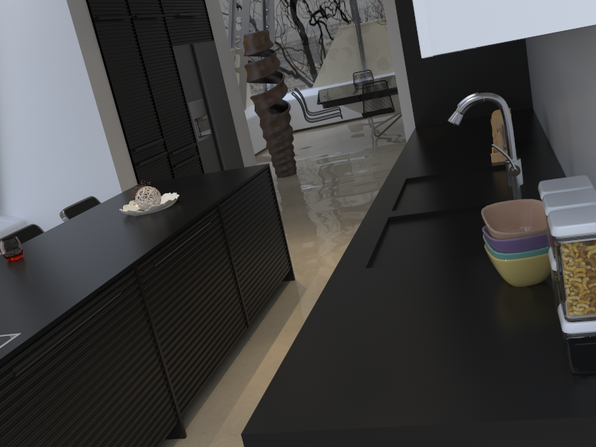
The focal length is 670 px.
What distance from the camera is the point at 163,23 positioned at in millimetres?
6458

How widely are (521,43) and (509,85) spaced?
28cm

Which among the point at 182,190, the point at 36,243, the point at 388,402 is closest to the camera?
the point at 388,402

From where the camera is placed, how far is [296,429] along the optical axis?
4.39 feet

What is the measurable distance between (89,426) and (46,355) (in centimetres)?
34

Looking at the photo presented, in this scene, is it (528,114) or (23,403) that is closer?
(23,403)

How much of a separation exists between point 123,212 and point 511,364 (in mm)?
2808

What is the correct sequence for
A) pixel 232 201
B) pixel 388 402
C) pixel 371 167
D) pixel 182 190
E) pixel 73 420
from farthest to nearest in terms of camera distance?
1. pixel 371 167
2. pixel 182 190
3. pixel 232 201
4. pixel 73 420
5. pixel 388 402

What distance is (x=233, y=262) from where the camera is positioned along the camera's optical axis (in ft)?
12.5

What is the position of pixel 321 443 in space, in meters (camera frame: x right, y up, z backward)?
(0.05, -0.43, -1.33)

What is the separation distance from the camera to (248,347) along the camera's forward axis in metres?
3.86

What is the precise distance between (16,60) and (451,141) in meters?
3.50

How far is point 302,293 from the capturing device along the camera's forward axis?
4.53 metres

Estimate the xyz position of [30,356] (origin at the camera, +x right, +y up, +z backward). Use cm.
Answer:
(-86, -43, -221)

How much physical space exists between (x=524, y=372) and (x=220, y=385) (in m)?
2.37

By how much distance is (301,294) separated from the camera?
14.8 feet

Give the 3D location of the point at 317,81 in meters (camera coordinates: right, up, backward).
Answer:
(0.38, 2.75, -13.11)

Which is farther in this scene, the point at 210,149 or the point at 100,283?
the point at 210,149

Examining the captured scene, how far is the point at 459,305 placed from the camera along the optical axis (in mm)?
1736

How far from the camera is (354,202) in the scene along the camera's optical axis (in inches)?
261

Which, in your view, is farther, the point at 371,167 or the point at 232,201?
the point at 371,167

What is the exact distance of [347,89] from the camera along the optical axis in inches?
421

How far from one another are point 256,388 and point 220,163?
4.20 metres
